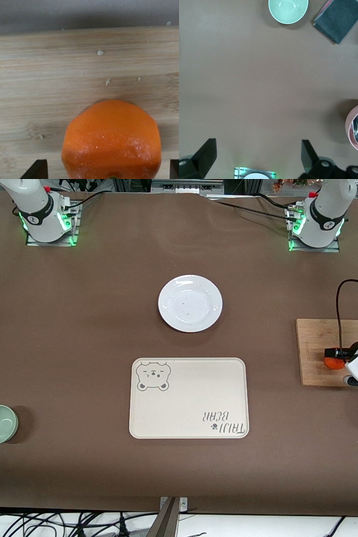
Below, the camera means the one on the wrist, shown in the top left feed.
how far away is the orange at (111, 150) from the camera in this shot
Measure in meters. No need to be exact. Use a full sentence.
From where the picture was taken, the orange at (111, 150) is about 0.13m away.
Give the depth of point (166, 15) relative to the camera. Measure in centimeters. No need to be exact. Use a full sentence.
Point (166, 15) sits 15cm from the camera.
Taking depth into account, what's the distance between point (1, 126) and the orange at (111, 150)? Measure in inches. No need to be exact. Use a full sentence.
Point (1, 126) and the orange at (111, 150) sit about 4in from each other.
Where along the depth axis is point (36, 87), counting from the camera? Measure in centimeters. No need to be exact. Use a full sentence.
From where the picture was taken, point (36, 87) is about 17cm away.
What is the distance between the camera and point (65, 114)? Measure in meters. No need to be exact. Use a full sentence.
The range from the camera to point (65, 114) is 0.18m.
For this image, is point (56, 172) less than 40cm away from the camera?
Yes.
